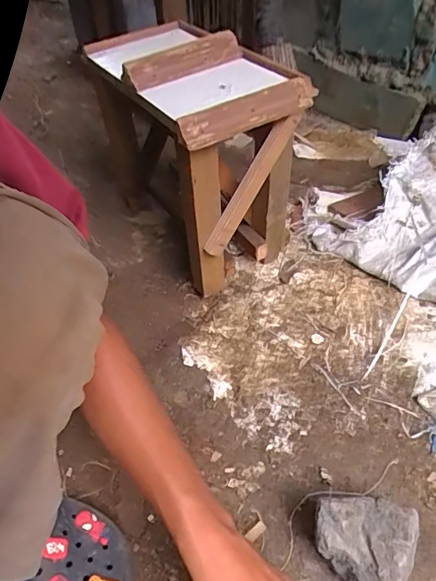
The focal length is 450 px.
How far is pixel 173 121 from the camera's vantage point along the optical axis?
0.563m

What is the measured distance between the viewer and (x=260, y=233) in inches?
30.14

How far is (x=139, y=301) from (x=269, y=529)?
1.418 ft

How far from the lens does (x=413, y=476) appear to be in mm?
529

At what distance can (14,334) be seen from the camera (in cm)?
18.9

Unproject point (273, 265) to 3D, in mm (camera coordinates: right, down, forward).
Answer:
(98, -44, 797)

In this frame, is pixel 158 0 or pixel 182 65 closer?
pixel 182 65

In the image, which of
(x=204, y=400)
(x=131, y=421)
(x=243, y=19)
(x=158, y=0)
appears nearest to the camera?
(x=131, y=421)

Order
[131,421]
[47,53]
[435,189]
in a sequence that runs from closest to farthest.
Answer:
[131,421], [435,189], [47,53]

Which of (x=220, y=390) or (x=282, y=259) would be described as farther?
(x=282, y=259)

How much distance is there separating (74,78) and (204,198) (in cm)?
117.7

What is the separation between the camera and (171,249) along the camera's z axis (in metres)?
0.847

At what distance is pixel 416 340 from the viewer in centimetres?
66.6

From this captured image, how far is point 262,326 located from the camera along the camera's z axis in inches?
27.95

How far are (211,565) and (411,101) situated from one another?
104.9 cm

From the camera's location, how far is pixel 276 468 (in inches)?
21.55

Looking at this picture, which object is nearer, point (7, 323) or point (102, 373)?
point (7, 323)

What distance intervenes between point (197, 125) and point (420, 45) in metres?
0.764

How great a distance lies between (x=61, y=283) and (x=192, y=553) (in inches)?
10.34

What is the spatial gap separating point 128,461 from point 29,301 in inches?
9.39

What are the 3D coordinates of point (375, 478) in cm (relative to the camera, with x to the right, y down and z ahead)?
(18.5, 22.1, 52.8)

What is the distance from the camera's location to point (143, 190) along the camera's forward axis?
917 mm

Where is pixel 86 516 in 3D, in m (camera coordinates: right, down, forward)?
(-0.147, 0.252, 0.502)
